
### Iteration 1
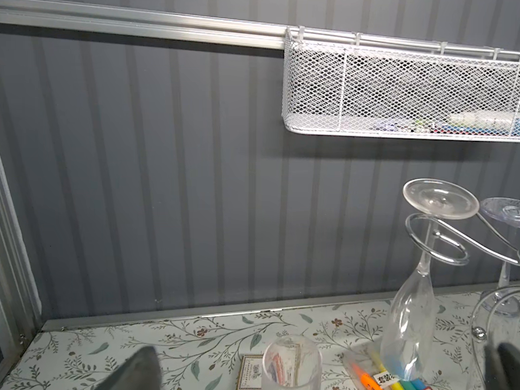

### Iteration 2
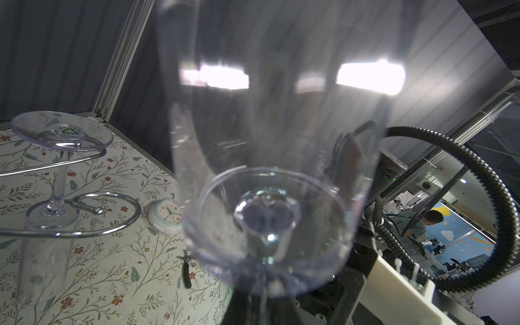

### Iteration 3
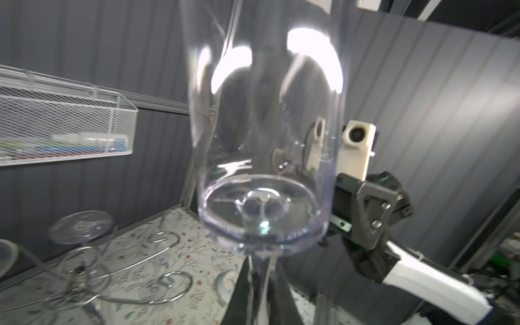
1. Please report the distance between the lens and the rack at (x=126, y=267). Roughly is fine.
That's 22 in.
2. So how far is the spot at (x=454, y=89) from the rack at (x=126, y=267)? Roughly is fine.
Roughly 43 in in a straight line.
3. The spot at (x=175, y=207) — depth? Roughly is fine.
Estimated at 35 in.
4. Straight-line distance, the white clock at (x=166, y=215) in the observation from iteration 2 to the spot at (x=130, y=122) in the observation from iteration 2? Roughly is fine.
I get 17 in.
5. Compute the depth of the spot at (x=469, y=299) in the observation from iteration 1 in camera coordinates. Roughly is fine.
25 in.
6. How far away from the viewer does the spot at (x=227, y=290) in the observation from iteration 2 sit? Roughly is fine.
It's 21 in away.
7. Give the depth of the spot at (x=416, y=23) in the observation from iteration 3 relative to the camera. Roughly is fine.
21 in, roughly.
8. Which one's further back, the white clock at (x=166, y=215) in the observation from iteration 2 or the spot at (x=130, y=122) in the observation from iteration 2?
That's the spot at (x=130, y=122) in the observation from iteration 2.
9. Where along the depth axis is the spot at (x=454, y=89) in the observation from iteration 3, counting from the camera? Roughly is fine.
Approximately 20 in.
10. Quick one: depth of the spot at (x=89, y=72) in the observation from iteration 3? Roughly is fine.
The camera is 17 in from the spot at (x=89, y=72) in the observation from iteration 3.
